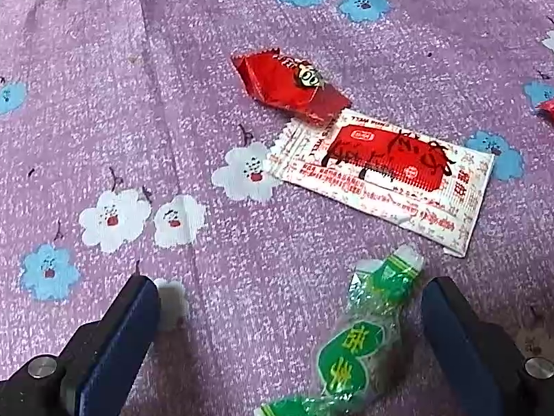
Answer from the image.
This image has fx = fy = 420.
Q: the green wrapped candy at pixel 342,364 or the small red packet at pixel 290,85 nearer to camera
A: the green wrapped candy
